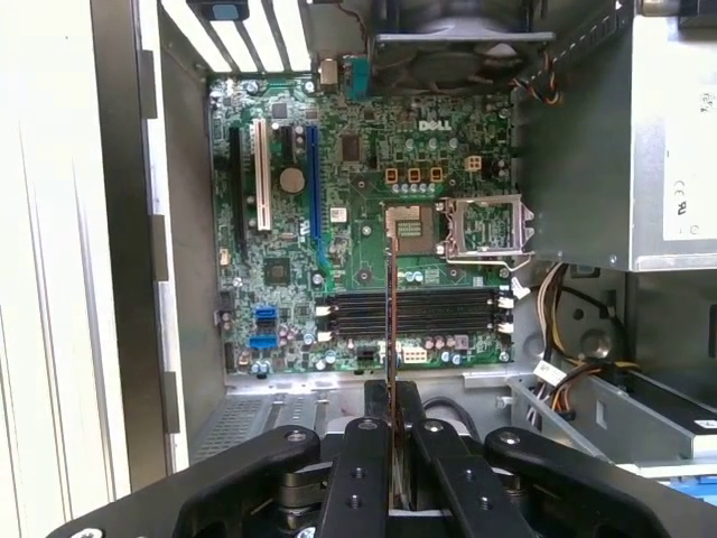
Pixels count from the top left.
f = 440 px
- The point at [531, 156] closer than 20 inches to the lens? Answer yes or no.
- Yes.
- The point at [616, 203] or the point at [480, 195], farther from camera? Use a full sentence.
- Measured from the camera, the farther of the point at [616, 203] and the point at [480, 195] is the point at [480, 195].
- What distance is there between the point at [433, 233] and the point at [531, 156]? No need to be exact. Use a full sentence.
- The distance separating the point at [433, 233] and the point at [531, 156] is roughly 4 inches.
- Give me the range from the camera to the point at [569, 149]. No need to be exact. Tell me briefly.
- The depth of the point at [569, 149] is 11 inches.
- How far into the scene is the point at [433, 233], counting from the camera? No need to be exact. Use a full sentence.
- The estimated depth of the point at [433, 233] from the camera is 15 inches.
